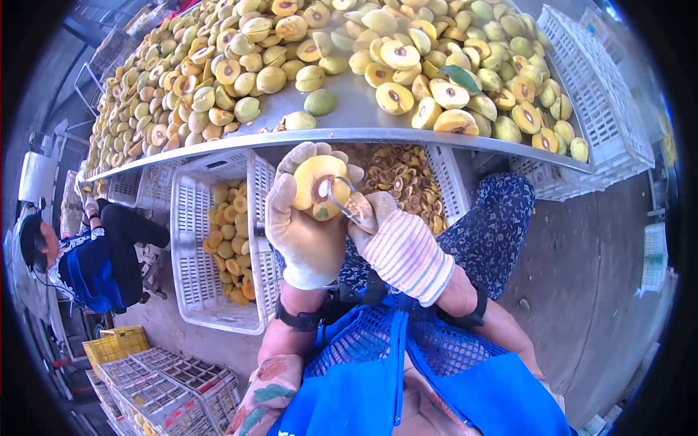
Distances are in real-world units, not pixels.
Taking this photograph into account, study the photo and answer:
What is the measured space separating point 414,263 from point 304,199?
118 millimetres

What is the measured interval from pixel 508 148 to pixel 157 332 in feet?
5.689

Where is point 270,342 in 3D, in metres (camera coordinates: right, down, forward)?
(-0.100, 0.176, 0.263)

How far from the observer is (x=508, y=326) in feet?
0.656

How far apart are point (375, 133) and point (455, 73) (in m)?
0.202

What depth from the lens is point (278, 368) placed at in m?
0.223

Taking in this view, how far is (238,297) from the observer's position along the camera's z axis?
733 mm

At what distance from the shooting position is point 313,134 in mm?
355

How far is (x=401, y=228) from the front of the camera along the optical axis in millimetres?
192

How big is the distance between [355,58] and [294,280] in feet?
1.361

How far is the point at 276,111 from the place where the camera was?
43.8 cm

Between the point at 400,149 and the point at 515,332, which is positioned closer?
the point at 515,332

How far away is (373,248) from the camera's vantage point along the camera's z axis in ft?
0.679

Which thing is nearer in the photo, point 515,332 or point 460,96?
point 515,332

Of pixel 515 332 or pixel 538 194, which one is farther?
pixel 538 194

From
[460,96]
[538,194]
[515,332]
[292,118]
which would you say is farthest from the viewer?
[538,194]

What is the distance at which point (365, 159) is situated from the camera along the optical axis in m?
0.718

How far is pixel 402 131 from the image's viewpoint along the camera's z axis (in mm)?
326

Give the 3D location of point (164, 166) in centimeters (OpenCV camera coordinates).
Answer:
(-88.3, -24.6, 83.3)

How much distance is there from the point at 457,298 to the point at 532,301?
841 millimetres

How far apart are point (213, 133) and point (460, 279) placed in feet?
1.844

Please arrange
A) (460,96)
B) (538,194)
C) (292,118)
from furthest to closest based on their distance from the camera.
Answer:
1. (538,194)
2. (292,118)
3. (460,96)

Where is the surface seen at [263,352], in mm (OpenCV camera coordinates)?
(-115, 201, 268)
